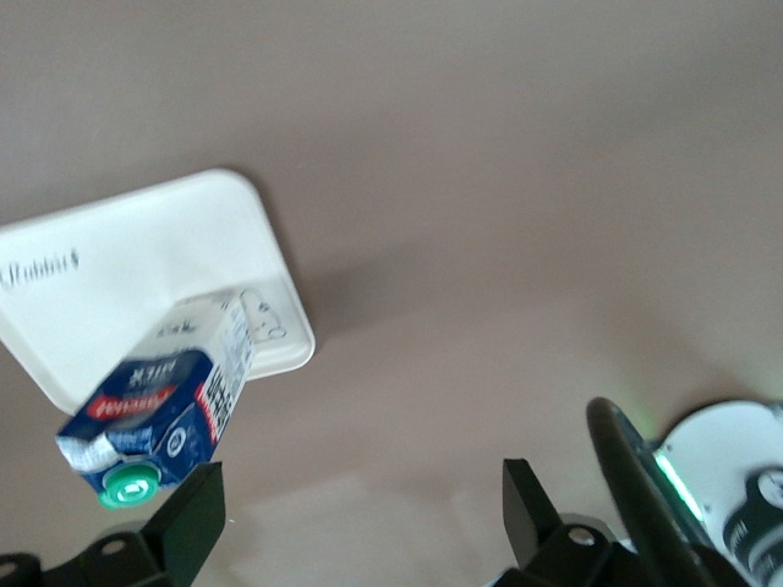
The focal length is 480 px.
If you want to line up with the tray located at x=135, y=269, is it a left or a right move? My answer: left.
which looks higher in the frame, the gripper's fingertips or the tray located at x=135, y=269 In the frame, the tray located at x=135, y=269 appears higher than the gripper's fingertips.
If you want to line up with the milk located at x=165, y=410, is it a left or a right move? My answer: left.
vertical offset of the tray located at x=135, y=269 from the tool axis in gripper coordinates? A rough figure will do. Go 5cm up.
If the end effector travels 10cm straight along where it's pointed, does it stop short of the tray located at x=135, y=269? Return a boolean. true
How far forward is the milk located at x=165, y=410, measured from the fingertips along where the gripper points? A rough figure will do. 14cm forward.
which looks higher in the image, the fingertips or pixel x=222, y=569 In the image, the fingertips appear higher than pixel x=222, y=569.
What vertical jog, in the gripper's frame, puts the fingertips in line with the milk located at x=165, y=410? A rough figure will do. The gripper should go 3cm down.
